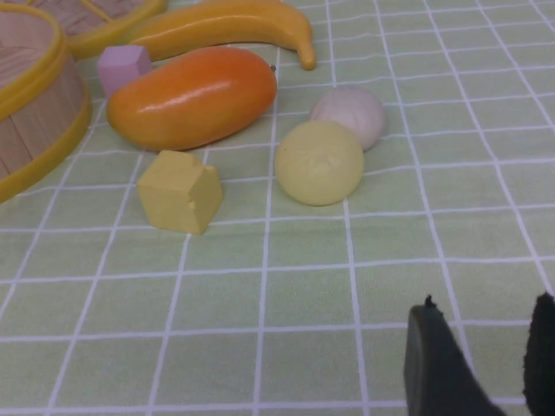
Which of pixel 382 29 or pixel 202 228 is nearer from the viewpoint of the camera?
pixel 202 228

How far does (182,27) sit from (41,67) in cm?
15.9

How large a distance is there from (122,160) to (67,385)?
7.01 inches

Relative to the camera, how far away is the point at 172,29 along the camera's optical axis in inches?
19.13

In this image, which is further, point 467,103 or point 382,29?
point 382,29

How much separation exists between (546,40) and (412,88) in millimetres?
133

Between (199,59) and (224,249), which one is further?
(199,59)

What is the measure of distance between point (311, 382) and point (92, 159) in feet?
0.794

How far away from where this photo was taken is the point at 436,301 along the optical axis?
26.6 cm

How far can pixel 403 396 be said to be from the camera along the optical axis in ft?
0.759

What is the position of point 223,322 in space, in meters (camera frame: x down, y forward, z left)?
(0.059, 0.271, 0.028)

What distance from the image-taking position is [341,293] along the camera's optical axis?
0.276 meters

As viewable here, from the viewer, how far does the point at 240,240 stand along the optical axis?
12.29 inches

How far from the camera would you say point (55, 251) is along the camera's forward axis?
0.322 meters

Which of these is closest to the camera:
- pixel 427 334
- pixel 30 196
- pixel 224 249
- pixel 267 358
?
pixel 427 334

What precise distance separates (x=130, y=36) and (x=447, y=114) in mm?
295

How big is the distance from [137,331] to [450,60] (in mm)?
333

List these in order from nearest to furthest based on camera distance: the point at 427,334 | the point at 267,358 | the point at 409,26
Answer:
the point at 427,334
the point at 267,358
the point at 409,26

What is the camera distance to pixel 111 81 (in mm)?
429

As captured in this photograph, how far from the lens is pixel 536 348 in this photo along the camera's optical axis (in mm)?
105

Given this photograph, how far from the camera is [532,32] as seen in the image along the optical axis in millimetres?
460

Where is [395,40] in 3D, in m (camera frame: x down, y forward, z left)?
(-0.151, 0.478, -0.106)

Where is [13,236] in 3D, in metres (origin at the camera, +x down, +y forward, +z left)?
(0.018, 0.336, 0.168)
